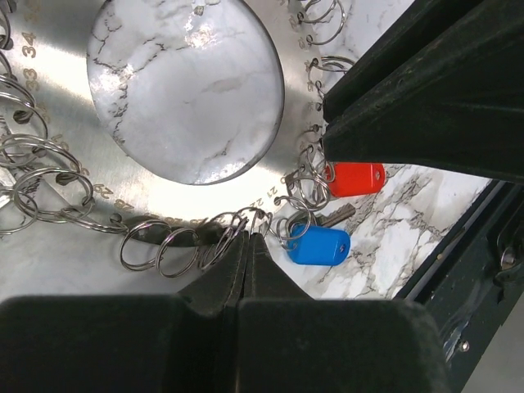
need width of the blue key located at (x=318, y=244)
2.2 cm.
Based on this photo, what's the distance between the blue key located at (x=318, y=244) and the red key located at (x=354, y=178)?
4.2 cm.
Work out how far the blue key located at (x=318, y=244) is from the camera's viewpoint.
17.9 cm.
